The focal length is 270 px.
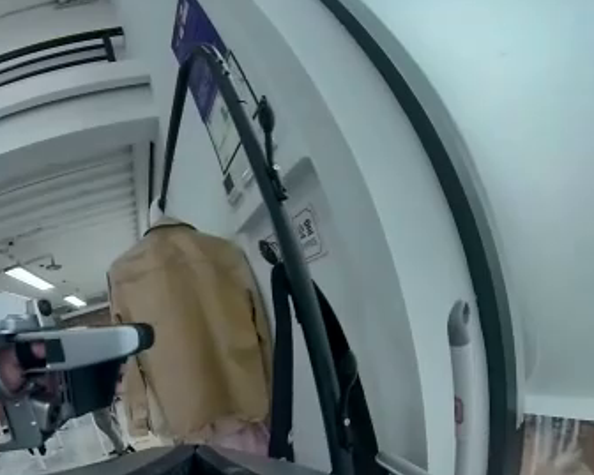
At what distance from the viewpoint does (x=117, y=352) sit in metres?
0.158

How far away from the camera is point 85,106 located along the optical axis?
1.406m

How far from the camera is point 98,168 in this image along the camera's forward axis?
6.872 ft

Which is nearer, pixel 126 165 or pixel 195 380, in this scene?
pixel 195 380

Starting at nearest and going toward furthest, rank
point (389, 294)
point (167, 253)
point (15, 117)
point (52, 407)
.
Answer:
point (52, 407) < point (389, 294) < point (167, 253) < point (15, 117)

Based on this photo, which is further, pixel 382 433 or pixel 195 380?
pixel 195 380

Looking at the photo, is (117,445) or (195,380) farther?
(117,445)

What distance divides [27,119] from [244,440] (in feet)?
7.447

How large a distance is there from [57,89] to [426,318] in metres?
2.177

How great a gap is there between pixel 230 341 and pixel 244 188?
48.4 cm

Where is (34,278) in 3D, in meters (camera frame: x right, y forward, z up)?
(-3.409, 2.424, -0.314)

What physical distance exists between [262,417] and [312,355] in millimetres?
696

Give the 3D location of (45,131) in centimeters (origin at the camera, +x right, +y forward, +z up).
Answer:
(-145.7, 121.9, 80.2)

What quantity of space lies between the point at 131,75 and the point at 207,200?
1.252m

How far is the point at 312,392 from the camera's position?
72.8 cm

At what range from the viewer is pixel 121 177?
2.398 metres

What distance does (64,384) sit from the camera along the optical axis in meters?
0.156

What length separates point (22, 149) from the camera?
3.712ft

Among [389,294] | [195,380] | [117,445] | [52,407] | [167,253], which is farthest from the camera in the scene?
[117,445]

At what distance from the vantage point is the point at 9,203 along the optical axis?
5.447 ft

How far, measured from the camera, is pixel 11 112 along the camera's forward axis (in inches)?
43.71

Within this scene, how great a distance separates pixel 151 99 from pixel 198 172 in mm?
1000

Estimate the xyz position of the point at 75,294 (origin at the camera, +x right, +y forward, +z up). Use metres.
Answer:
(-4.359, 4.041, -0.906)
